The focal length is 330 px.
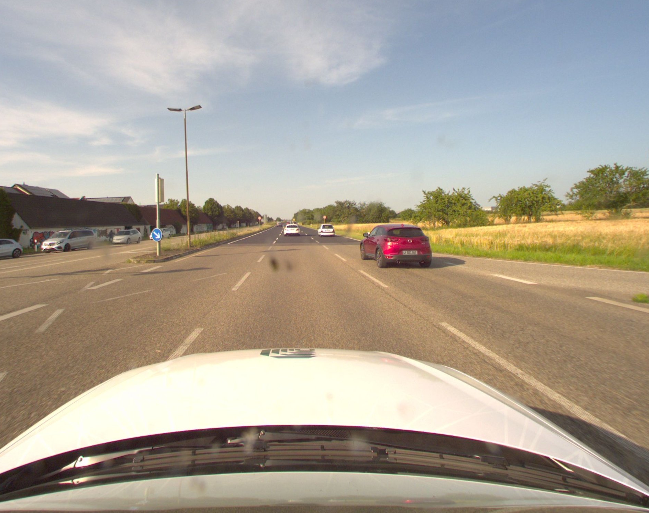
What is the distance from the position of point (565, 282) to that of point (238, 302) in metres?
7.90

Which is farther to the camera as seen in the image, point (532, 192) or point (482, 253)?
point (532, 192)

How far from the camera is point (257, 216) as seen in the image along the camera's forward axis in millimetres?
66984

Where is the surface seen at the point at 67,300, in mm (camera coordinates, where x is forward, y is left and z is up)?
(6487, 5425, -925)

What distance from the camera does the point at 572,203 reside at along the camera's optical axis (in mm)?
46509

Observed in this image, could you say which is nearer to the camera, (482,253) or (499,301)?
(499,301)

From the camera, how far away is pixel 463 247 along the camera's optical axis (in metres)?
18.9

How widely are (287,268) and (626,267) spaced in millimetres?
10478

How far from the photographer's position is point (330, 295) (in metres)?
7.29

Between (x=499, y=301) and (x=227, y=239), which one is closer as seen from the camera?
(x=499, y=301)

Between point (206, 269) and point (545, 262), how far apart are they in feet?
40.0

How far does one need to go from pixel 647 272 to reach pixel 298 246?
1581cm

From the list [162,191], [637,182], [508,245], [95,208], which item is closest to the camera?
[162,191]

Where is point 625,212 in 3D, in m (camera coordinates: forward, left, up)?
(40.64, -32.35, 5.03)

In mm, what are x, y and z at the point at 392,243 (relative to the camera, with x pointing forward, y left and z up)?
(11038, -2074, 460)

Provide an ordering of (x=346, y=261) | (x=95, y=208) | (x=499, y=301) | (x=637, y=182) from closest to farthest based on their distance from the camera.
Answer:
(x=499, y=301), (x=346, y=261), (x=637, y=182), (x=95, y=208)

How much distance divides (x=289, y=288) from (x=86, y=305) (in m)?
4.20

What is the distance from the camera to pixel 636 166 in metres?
43.8

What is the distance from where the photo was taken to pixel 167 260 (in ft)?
45.7

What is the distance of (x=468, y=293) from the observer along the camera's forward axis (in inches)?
300

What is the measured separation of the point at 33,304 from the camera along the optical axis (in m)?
6.11

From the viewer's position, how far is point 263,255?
1631 cm

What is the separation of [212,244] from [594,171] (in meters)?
47.0
